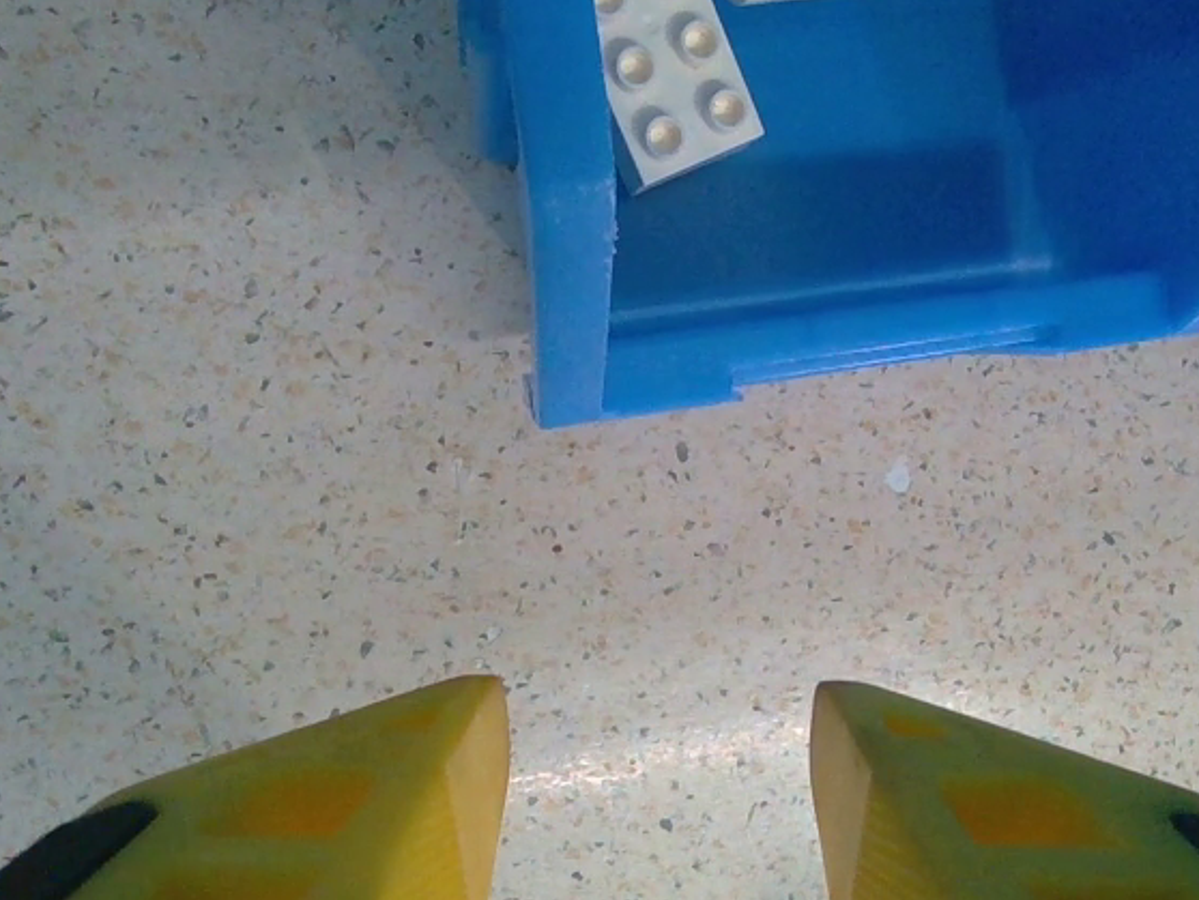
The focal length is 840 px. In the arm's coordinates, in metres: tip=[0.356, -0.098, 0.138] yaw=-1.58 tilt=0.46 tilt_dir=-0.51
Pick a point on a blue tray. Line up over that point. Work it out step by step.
Blue tray: pixel (572, 226)
Going straight down, the gripper lands at: (547, 513)
Offset right in the picture ≈ -0.007 m (measured in the arm's xy plane; from this camera angle, the point appears right of the landing spot)
Offset up in the picture ≈ 0.057 m
Picture right, in the arm's axes = (cos(yaw), sin(yaw)) = (cos(-1.58), sin(-1.58)) = (-0.009, -1.000)
Picture up, in the arm's axes = (-sin(yaw), cos(yaw)) = (1.000, -0.009)
Move = offset right × picture right + offset up × picture up = -0.007 × (-0.009, -1.000) + 0.057 × (1.000, -0.009) = (0.057, 0.006) m
Goal = tip + move = (0.356, -0.098) + (0.057, 0.006) = (0.413, -0.092) m
Length of the move = √(0.057² + 0.006²) = 0.057 m
Lined up already (within 0.02 m)? 0.057 ≥ 0.02, so no
